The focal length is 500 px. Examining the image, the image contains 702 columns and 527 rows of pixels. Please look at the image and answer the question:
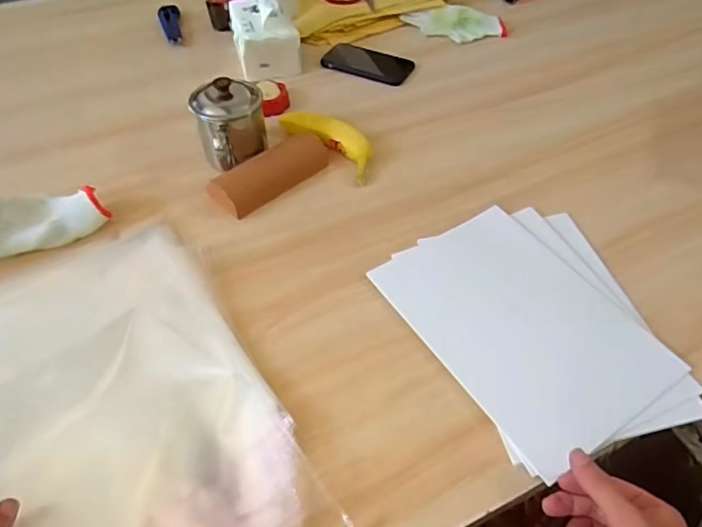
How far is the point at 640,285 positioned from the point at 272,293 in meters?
0.42

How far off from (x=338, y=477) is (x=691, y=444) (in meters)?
1.12

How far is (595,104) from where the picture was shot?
77.3 centimetres

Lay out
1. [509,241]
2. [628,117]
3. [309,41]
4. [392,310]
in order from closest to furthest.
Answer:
[392,310]
[509,241]
[628,117]
[309,41]

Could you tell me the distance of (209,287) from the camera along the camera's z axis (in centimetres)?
53.8

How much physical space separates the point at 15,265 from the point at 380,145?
46.6cm

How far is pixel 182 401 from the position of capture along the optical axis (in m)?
0.46

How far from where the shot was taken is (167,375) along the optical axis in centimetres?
47.1

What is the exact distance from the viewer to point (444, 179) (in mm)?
669

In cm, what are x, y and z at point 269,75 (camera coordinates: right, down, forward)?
(-13.4, -30.9, 82.1)

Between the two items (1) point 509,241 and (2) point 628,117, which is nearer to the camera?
(1) point 509,241

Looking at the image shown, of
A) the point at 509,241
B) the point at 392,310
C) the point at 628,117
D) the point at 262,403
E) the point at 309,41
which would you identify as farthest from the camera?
the point at 309,41

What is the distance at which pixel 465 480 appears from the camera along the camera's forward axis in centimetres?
41.7

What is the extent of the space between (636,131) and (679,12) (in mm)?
447

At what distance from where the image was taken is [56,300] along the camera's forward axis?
1.711ft

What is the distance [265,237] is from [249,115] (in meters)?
0.16

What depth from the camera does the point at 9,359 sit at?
1.553ft

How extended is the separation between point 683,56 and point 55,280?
101.7cm

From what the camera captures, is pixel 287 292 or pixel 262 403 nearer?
pixel 262 403

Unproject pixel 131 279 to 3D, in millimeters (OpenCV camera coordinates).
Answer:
(-239, 17, 543)

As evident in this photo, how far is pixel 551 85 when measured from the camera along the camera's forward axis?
809mm

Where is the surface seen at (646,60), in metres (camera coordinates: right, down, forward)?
(0.508, -0.349, 0.844)
